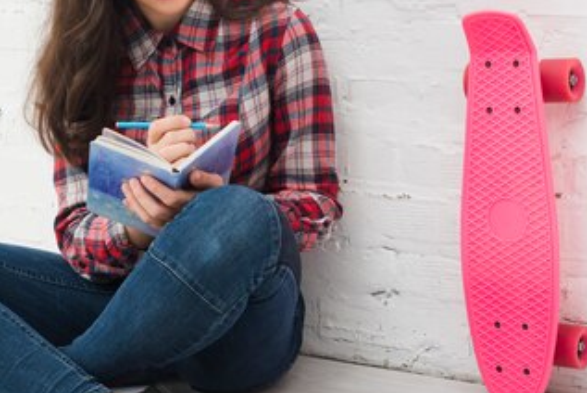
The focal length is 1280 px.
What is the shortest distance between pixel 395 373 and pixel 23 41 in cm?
98

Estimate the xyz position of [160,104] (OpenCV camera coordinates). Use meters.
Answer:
(-0.22, -0.15, 2.13)

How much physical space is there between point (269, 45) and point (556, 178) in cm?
50

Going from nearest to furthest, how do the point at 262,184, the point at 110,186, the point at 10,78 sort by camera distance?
the point at 110,186, the point at 262,184, the point at 10,78

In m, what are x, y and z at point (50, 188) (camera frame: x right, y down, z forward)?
(-0.49, -0.02, 2.56)

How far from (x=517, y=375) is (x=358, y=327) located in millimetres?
369

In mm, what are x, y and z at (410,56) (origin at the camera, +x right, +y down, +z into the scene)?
(194, -234, 2149)

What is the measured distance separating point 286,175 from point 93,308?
1.28 feet

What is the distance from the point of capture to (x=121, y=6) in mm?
2114

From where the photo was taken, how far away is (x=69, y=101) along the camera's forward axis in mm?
2072

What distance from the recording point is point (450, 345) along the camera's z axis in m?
2.21

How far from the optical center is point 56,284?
2106 mm

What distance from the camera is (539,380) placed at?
6.53ft

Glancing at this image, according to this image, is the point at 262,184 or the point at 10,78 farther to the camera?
the point at 10,78

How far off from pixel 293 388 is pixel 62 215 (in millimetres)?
480

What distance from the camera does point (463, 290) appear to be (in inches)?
83.5

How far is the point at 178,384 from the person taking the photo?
1808mm

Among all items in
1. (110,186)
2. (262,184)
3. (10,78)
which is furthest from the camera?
(10,78)

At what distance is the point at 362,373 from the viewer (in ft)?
7.38

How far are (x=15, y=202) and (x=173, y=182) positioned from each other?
36.3 inches

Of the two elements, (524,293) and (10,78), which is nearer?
(524,293)

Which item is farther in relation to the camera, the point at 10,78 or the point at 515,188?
the point at 10,78

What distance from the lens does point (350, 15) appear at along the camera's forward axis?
2.18m
